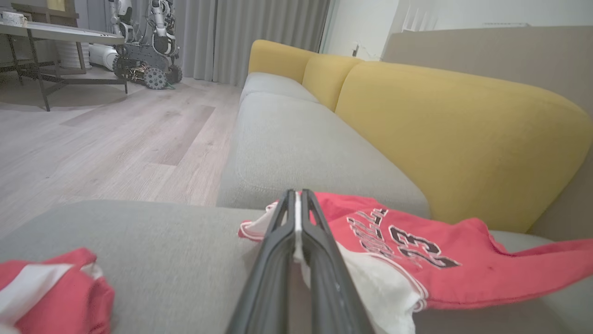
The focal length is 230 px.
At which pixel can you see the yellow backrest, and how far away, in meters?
(440, 138), 0.681 meters

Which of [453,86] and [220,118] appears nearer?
[453,86]

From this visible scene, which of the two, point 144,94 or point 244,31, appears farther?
point 244,31

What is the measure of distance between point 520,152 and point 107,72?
335.6cm

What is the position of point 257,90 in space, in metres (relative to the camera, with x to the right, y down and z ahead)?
(-0.253, -0.567, 1.473)

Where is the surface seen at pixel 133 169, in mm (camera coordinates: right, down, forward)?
(-736, -36, 1003)

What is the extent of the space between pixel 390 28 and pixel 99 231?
1910mm

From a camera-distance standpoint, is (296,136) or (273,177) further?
(296,136)

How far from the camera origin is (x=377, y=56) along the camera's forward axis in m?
1.67

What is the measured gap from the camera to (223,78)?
3.23 metres

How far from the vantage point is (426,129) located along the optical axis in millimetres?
736

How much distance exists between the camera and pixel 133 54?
7.360ft

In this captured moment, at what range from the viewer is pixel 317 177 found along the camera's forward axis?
0.56 m

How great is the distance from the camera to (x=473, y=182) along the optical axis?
22.61 inches

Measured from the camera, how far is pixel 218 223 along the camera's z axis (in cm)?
31.8

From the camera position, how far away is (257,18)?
9.674ft

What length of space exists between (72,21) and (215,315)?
307.4 centimetres

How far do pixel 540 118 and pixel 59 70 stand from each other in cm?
334.7
